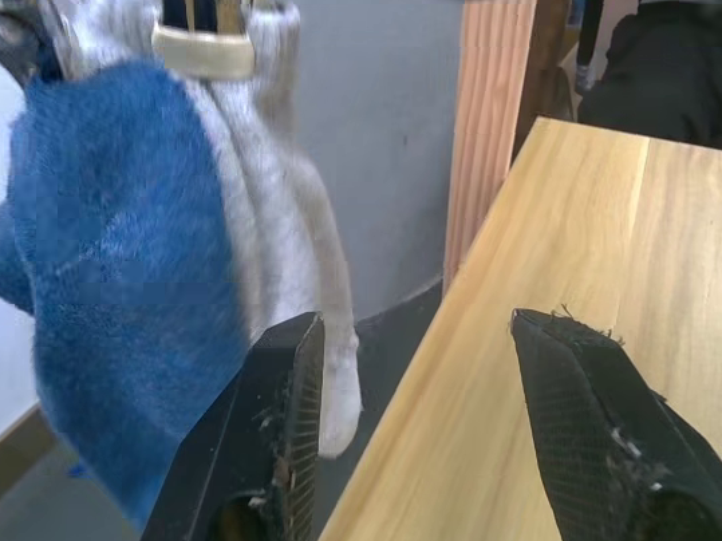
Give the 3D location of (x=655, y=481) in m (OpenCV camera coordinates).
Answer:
(0.033, 0.024, 0.057)

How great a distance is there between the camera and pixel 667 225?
0.379 metres

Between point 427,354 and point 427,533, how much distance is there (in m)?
0.099

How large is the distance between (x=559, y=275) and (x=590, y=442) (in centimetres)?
29.6

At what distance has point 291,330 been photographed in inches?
3.44

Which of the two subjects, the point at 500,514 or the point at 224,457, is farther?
the point at 500,514

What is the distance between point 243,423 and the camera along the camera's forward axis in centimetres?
6.6

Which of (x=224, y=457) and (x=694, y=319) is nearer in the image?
(x=224, y=457)

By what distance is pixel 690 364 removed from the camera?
29.4 centimetres

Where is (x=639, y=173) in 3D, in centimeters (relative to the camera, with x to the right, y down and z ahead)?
(22.4, -7.9, 41.6)

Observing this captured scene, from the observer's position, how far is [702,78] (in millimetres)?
863

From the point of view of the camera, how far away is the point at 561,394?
0.253ft

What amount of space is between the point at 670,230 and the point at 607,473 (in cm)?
37.0

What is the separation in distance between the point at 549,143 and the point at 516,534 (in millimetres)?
320

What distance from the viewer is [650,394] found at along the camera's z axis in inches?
2.67

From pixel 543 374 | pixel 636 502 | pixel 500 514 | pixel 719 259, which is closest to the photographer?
pixel 636 502

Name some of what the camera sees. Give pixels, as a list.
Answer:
- blue sock [111,255]

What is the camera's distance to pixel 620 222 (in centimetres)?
38.1
